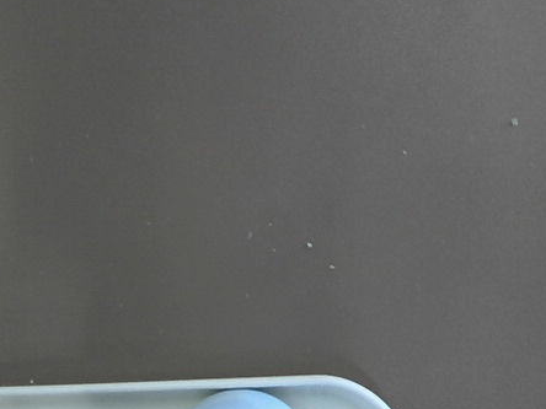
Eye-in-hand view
The range from the camera to the surface at (331, 319) is 23 centimeters.
The straight-line distance between the surface at (67, 404) and the surface at (41, 270) is 6 centimeters.
The image puts the surface at (41, 270) at a depth of 24 centimeters.
The distance from the camera to the surface at (309, 92) is 24 centimeters.
From the surface at (413, 237) to the surface at (102, 36) it is 16 centimeters.
